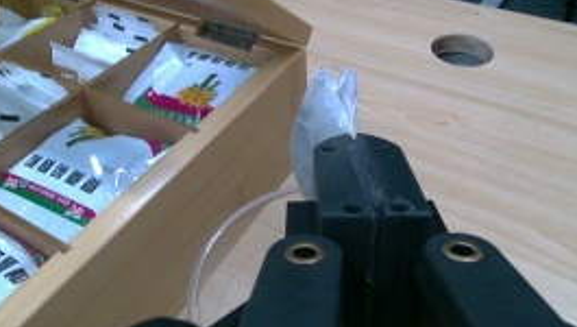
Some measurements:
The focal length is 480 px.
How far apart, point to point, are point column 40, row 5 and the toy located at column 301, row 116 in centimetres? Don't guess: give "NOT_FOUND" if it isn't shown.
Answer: NOT_FOUND
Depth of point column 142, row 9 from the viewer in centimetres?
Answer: It's about 28.9 centimetres away.
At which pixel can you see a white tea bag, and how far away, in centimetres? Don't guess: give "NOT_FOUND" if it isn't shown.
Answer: column 323, row 112, 11.4 centimetres
